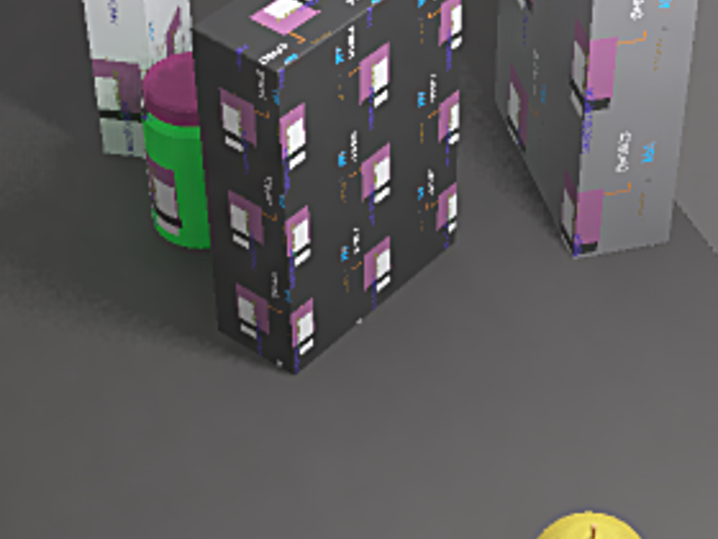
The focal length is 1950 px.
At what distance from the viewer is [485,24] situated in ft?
4.673

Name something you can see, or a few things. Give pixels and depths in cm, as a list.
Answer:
- box [593,34]: 111.6 cm

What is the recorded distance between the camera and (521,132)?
1.301 meters

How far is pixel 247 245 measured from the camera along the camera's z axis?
1118mm

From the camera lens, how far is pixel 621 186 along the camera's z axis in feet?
3.941

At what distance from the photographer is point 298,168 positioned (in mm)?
1066

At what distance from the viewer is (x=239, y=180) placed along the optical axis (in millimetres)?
1088

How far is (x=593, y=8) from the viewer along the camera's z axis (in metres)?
1.104

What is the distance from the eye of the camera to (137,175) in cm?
130.1

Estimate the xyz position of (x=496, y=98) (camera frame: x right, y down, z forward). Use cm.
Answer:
(9.5, -11.8, 135.1)
